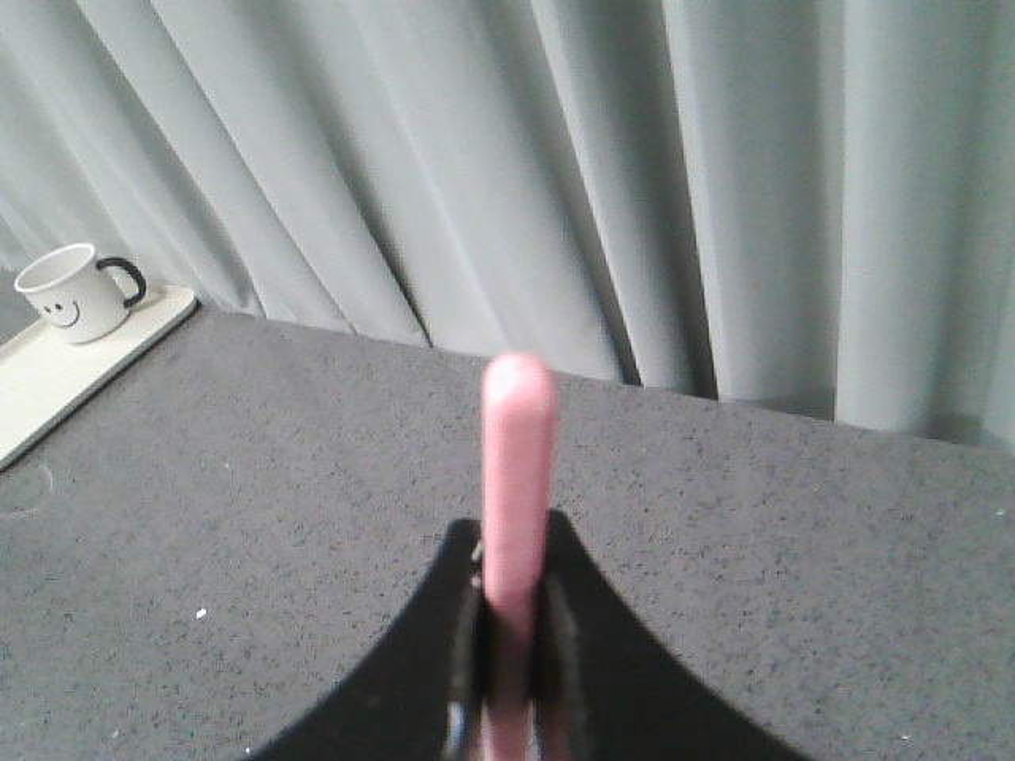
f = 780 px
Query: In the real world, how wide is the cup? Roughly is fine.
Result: The cup measures 5 inches across.
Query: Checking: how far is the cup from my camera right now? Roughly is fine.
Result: Relative to the camera, the cup sits at a depth of 35 inches.
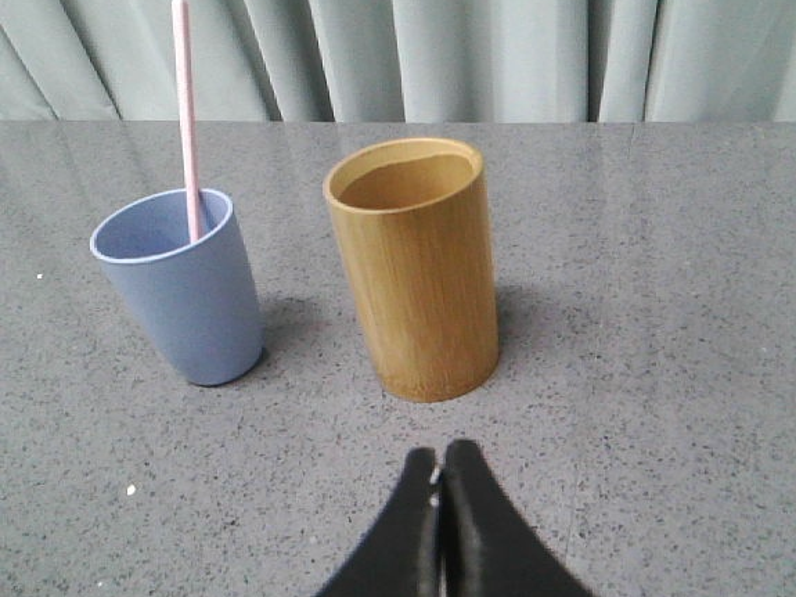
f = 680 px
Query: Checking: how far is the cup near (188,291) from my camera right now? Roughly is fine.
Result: Relative to the camera, the cup near (188,291) sits at a depth of 15 inches.
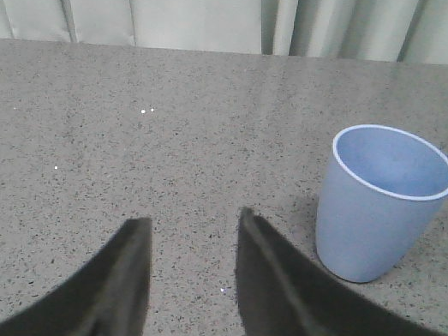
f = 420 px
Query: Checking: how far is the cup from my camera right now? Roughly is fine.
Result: Relative to the camera, the cup sits at a depth of 13 inches.
